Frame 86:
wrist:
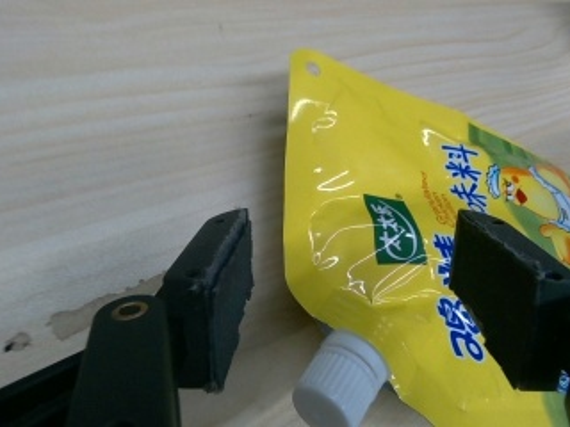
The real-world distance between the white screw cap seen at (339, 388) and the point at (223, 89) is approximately 13.5 cm.
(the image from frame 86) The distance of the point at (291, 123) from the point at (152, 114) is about 5.9 cm.
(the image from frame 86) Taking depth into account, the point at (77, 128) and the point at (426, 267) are 13.9 cm apart.
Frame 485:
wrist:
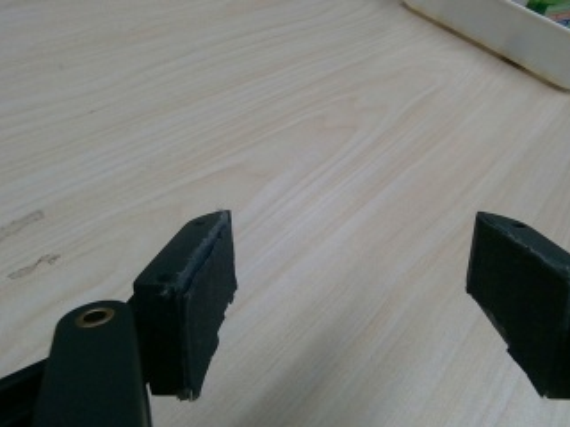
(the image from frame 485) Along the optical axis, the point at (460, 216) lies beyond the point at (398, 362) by 6.1 cm.
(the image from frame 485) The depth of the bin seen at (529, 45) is 34.4 cm.
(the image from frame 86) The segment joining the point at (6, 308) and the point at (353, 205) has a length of 11.5 cm.
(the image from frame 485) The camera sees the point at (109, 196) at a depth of 20.4 cm.
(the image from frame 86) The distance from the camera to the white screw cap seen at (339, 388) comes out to 10.5 cm.
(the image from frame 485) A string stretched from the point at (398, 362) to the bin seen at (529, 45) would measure 33.9 cm.
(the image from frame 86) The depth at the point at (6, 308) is 12.1 cm.
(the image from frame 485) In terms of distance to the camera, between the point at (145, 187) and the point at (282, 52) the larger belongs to the point at (282, 52).
